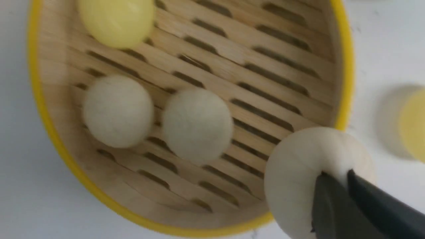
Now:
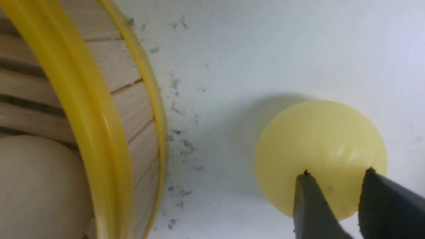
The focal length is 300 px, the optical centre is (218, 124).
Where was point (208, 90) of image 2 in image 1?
[364, 77]
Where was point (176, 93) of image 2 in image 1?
hidden
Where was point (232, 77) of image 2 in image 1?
[382, 71]
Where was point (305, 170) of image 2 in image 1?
out of view
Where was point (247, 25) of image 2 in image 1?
[398, 42]
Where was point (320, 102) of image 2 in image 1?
out of view
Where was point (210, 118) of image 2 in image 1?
[361, 94]
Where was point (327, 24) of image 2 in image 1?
out of view
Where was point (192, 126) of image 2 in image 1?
hidden
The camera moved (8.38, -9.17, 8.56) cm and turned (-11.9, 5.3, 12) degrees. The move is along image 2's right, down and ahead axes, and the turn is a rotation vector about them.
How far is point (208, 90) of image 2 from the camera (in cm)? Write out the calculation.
Match in image 1: (364, 77)
Lens distortion: small
Without the rotation = (364, 77) rotated by (11.9, -5.3, -12) degrees = (320, -14)
Parallax in x = 320 - 208 = 112 px
Pixels from centre = 320 - 218 = 102 px
Depth = (focal length * move right - pixels from centre * move ahead) / parallax = (300 * 8.38 - 102 * 8.56) / 112 = (2514 - 873.12) / 112 = 1640.88 / 112 = 14.7 cm
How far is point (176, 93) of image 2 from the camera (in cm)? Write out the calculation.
Match in image 1: hidden, so can't triangulate
Estimated depth: about 15.3 cm
